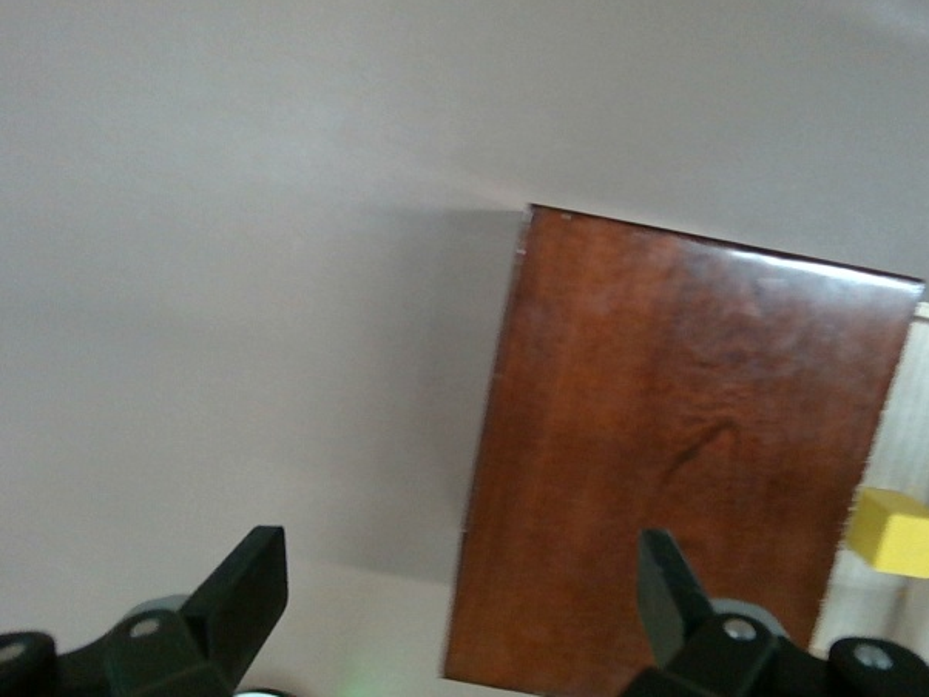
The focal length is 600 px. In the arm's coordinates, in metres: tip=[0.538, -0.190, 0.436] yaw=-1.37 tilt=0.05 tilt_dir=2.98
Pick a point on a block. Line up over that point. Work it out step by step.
Block: pixel (901, 534)
Where the gripper would land: (490, 377)
Error right in the picture ~ 0.310 m
Error up in the picture ~ -0.137 m
Picture right, in the arm's axes = (cos(yaw), sin(yaw)) = (cos(-1.37), sin(-1.37)) = (0.199, -0.980)
Picture up, in the arm's axes = (-sin(yaw), cos(yaw)) = (0.980, 0.199)
Move = error right * picture right + error up * picture up = 0.310 * (0.199, -0.980) + (-0.137) * (0.980, 0.199) = (-0.073, -0.331) m
Goal = tip + move = (0.538, -0.190) + (-0.073, -0.331) = (0.465, -0.521) m
Distance to move = sqrt((-0.073)**2 + (-0.331)**2) = 0.339 m
Already lined up (within 0.02 m)? 0.339 >= 0.02, so no
